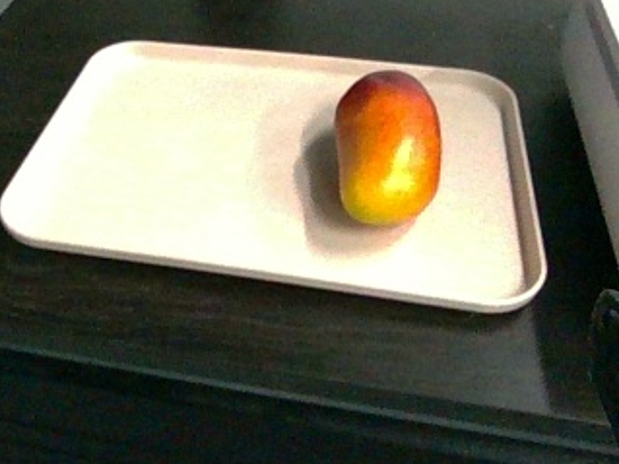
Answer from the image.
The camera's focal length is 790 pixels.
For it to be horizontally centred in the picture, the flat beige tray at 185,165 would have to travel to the right.
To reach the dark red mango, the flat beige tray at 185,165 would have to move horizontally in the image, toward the right.
